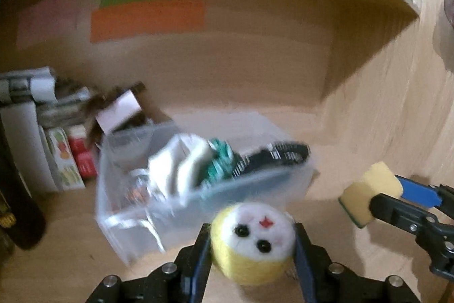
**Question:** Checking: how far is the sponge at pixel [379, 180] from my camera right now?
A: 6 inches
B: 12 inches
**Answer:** A

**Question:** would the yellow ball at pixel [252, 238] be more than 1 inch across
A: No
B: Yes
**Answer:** B

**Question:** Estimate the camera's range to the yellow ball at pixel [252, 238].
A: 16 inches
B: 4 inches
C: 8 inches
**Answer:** B

